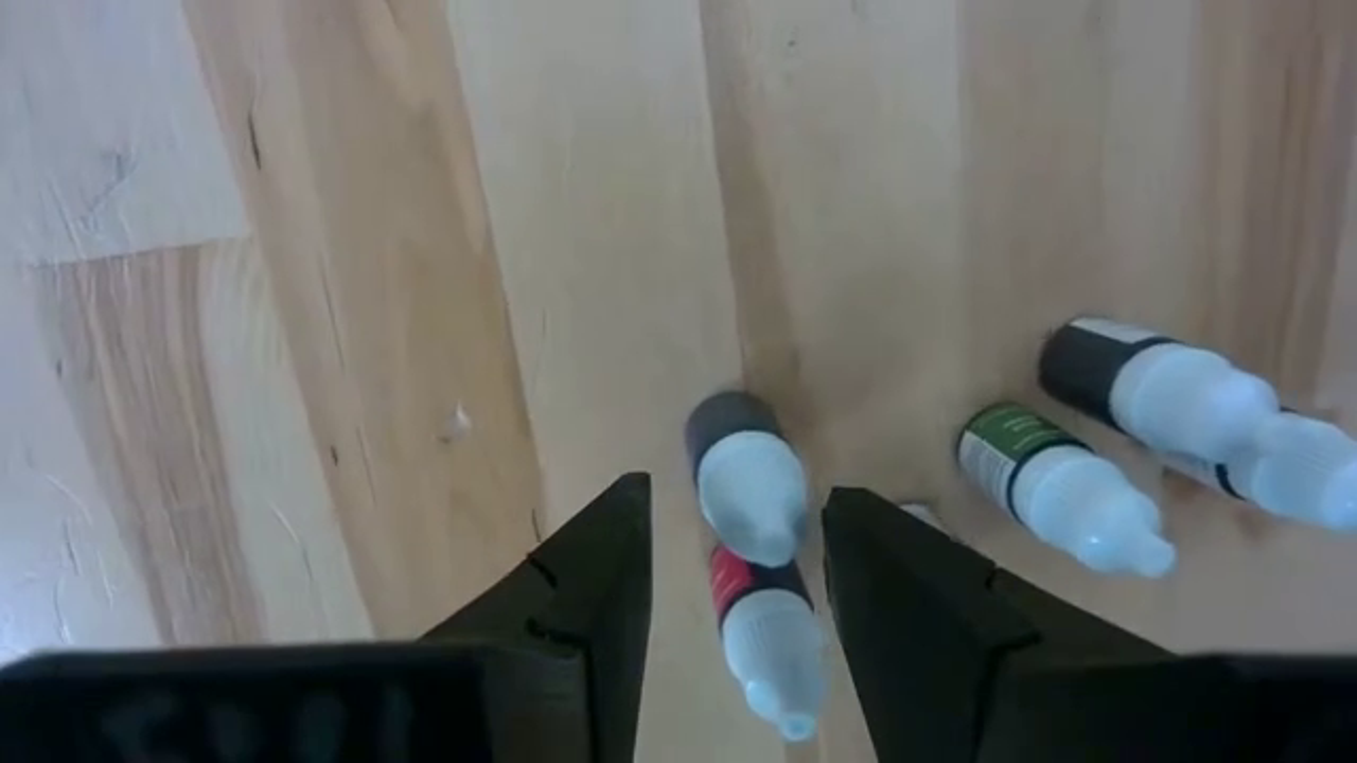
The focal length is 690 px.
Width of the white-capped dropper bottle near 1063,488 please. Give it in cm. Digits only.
1.6
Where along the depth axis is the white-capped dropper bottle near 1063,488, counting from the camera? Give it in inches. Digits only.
4.4
